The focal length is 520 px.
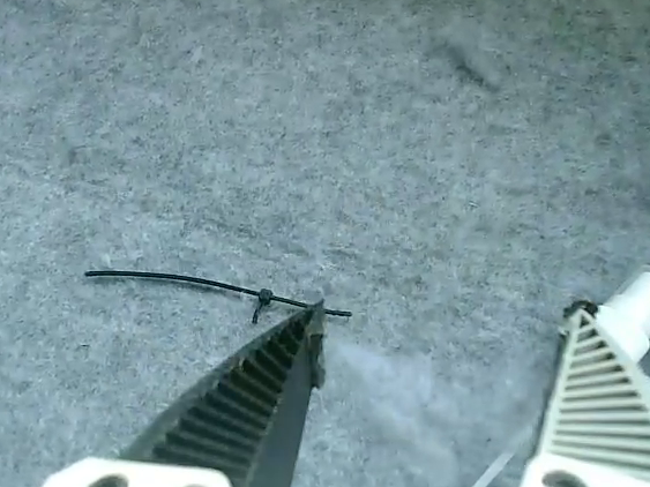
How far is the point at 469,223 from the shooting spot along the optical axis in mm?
210

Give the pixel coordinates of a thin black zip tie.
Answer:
[202, 282]

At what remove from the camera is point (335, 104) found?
9.28 inches

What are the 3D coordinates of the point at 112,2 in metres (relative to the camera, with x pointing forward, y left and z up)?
(0.269, 0.108, 0.122)

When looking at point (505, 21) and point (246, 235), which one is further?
point (505, 21)

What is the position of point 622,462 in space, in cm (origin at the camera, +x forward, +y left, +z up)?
(7.5, -4.3, -3.2)

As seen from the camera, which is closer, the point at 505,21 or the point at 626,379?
the point at 626,379

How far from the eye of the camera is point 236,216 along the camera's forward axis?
0.221 metres

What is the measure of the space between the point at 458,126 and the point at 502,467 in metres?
0.137

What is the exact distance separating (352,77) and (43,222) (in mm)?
150

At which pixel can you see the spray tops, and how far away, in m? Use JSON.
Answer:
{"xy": [640, 306], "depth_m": 0.177}

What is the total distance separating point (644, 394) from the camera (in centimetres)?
8.6

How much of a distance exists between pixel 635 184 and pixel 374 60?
0.124m

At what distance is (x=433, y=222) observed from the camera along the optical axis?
0.694 feet

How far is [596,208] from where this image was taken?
20.7 centimetres

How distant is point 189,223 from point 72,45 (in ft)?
0.389

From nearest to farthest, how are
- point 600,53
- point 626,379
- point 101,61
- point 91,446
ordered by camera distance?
point 626,379, point 91,446, point 600,53, point 101,61

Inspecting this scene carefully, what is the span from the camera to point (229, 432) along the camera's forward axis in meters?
0.092

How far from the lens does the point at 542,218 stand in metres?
0.208
